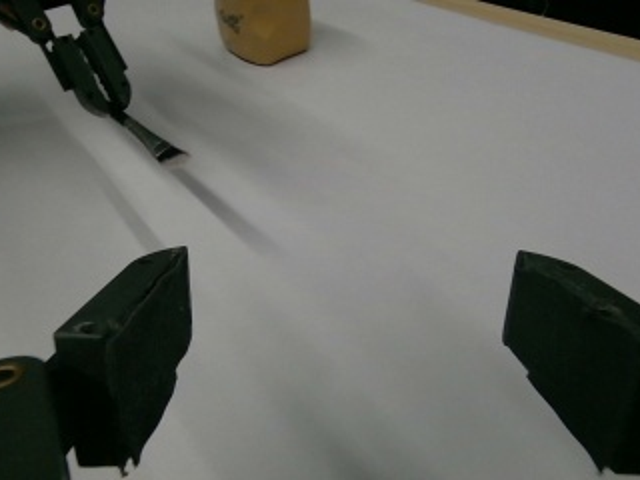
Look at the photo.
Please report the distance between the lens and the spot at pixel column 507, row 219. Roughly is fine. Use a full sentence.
The camera is separated from the spot at pixel column 507, row 219 by 22 centimeters.
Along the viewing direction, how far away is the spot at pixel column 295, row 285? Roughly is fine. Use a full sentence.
In this image, the depth of the spot at pixel column 295, row 285 is roughly 20 centimeters.
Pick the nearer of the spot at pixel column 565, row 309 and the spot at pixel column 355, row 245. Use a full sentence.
Comparing the spot at pixel column 565, row 309 with the spot at pixel column 355, row 245, the nearer to the camera is the spot at pixel column 565, row 309.
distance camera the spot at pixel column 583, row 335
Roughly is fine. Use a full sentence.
In camera coordinates, the spot at pixel column 583, row 335 has a depth of 8 centimeters.
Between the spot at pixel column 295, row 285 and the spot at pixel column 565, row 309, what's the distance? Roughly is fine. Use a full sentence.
Measured point to point, the spot at pixel column 295, row 285 and the spot at pixel column 565, row 309 are 13 centimeters apart.
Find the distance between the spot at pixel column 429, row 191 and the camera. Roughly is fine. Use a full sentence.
The estimated depth of the spot at pixel column 429, row 191 from the camera is 24 centimeters.
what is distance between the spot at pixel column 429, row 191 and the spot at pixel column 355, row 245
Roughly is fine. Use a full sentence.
The spot at pixel column 429, row 191 and the spot at pixel column 355, row 245 are 6 centimeters apart.
